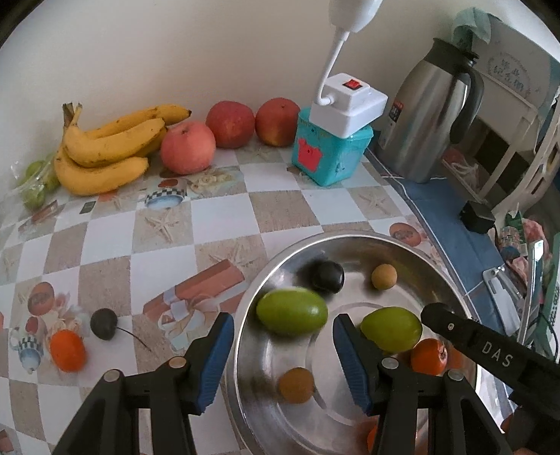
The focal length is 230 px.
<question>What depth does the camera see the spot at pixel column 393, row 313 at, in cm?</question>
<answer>approximately 16.3 cm</answer>
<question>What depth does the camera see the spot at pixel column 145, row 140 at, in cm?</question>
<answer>approximately 24.5 cm</answer>
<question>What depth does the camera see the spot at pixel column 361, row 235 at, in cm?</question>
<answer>approximately 21.0 cm</answer>
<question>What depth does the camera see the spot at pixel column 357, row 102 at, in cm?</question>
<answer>approximately 20.4 cm</answer>
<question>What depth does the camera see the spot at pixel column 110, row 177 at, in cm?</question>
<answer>approximately 23.3 cm</answer>
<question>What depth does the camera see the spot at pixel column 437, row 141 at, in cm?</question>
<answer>approximately 31.5 cm</answer>
